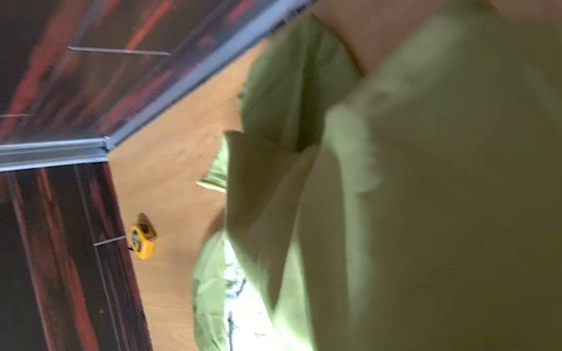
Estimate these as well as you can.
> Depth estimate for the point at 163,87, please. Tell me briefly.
Relative to the camera, the point at 163,87 sits at a depth of 59 cm.
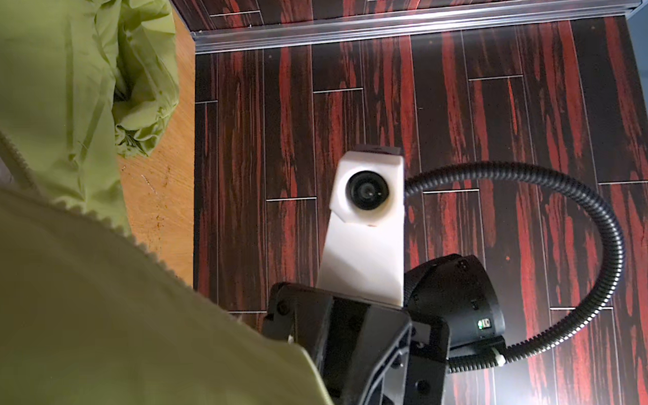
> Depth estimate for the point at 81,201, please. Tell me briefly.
Relative to the camera, the point at 81,201 sits at a depth of 33 cm.
